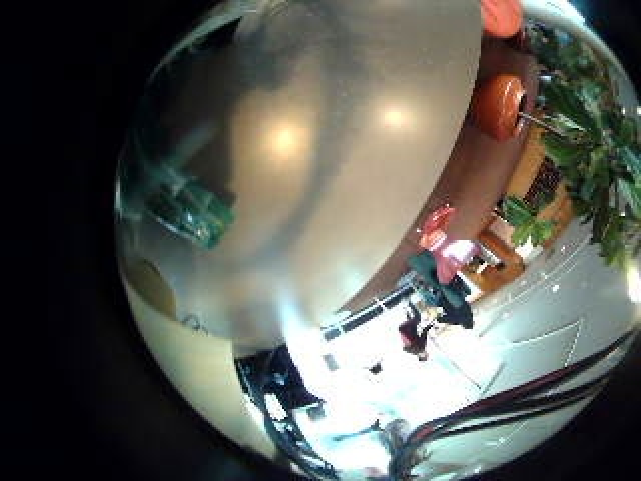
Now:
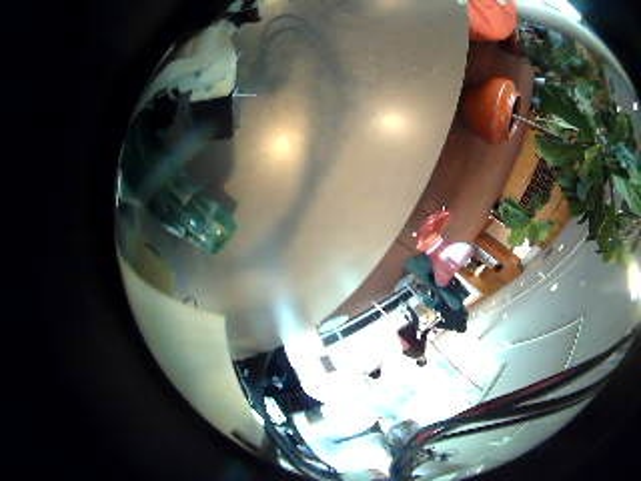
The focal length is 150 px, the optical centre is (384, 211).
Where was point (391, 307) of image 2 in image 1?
[392, 303]
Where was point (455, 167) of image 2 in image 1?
[460, 164]
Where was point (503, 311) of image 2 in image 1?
[504, 310]
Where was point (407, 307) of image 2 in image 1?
[409, 303]
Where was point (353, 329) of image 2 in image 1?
[355, 324]
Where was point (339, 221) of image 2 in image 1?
[346, 221]
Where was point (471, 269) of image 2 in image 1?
[473, 267]
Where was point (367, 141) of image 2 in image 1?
[376, 139]
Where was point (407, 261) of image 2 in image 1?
[410, 257]
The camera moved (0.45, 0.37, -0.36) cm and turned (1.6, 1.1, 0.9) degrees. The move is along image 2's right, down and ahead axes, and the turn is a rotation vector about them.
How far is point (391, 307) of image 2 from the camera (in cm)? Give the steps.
Same point in image 1: (392, 303)
Lens distortion: too large to triangulate
Depth ≈ 310.6 cm
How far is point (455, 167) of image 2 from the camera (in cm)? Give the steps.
Same point in image 1: (460, 164)
Lens distortion: small
Corrected for the turn = (460, 164) rotated by (-1.6, -1.1, -0.9) degrees = (455, 168)
Disparity in y = 168 − 167 = 1 px, too small to triangulate
Depth ≈ 174.1 cm
